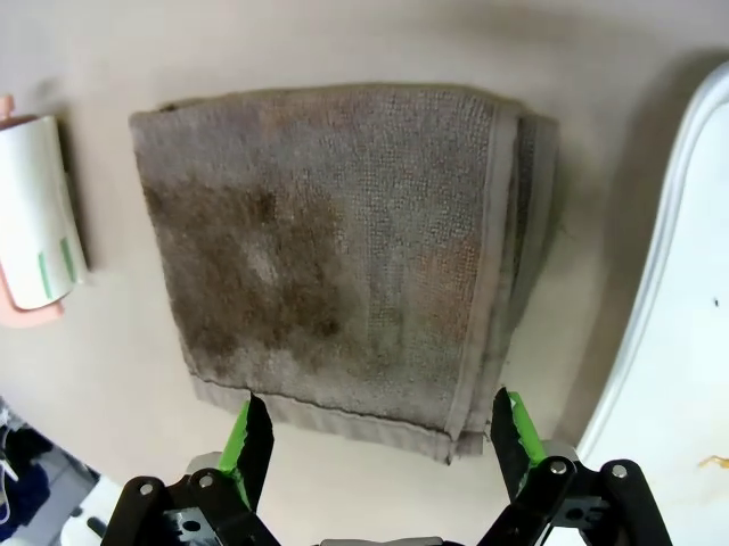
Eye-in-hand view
The photo places the spot at (301, 520) at a depth of 11 inches.
Comparing how far the spot at (177, 291) and the spot at (317, 498) are from the camera, the farther is the spot at (317, 498).
The distance separating the spot at (317, 498) and the spot at (566, 163) is roughly 10 inches.
